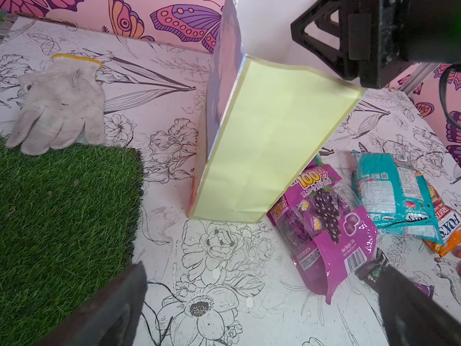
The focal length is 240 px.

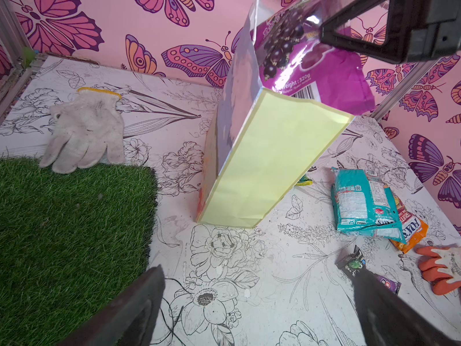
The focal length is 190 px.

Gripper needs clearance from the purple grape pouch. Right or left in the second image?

left

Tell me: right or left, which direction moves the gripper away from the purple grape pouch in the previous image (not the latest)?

left

